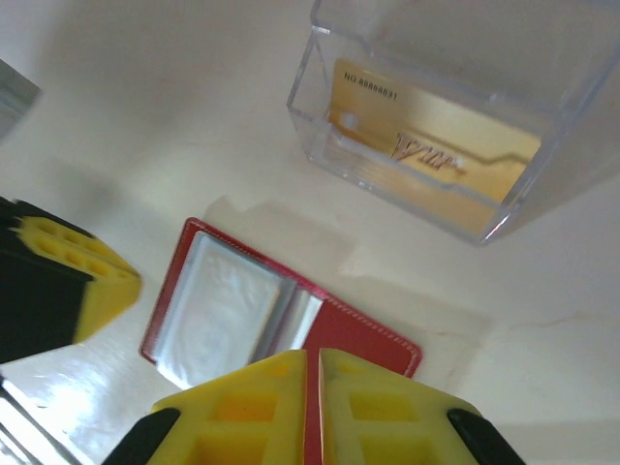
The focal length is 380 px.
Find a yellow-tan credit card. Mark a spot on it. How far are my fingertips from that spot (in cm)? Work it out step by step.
Where the fingertips would meet: pixel (313, 368), depth ≈ 9.4 cm
Yellow-tan credit card: pixel (455, 144), depth ≈ 14.9 cm
Forward = object depth - fingertip depth = 14.9 - 9.4 = 5.5 cm
Right of the fingertips ≈ 5.7 cm
Down from the fingertips ≈ -6.8 cm
Straight-line distance = √(forward² + right² + down²) = √(5.5² + 5.7² + (-6.8)²) = 10.4 cm
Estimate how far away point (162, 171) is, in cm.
24.9
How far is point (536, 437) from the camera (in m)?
0.175
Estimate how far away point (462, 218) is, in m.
0.183
